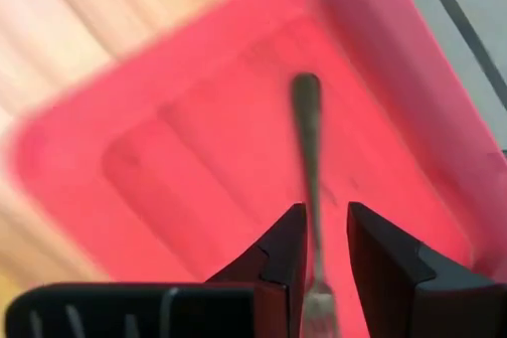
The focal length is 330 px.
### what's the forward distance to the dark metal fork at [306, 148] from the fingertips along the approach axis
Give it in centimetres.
11 cm

